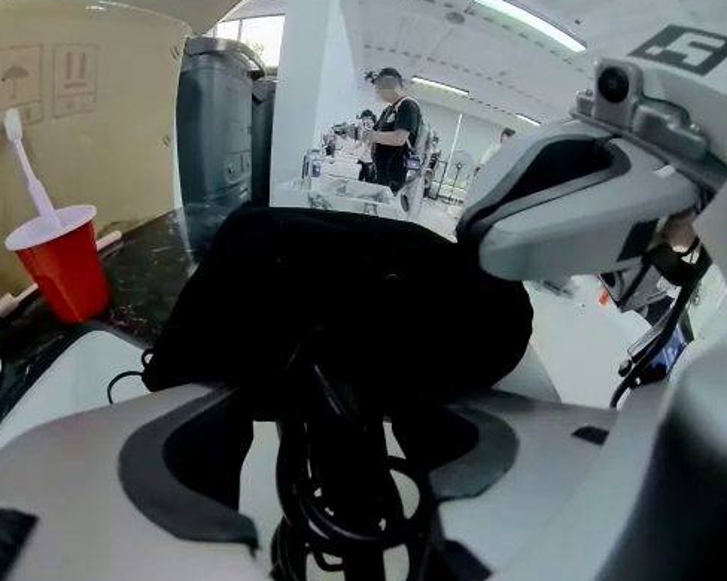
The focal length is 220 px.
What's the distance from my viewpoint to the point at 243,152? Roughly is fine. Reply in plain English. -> It's roughly 0.80 m from the lens.
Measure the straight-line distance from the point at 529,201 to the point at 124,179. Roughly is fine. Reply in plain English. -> The distance is about 0.38 m.
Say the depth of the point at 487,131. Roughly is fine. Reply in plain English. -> It's about 3.47 m away.
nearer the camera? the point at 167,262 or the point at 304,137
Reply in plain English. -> The point at 167,262, by the look of it.
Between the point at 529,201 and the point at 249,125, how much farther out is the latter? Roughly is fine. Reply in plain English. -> I'd say 0.73 m.
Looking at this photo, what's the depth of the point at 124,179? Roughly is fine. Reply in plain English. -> Roughly 0.16 m.
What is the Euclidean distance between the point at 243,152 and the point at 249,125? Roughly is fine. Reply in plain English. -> It's about 0.16 m.
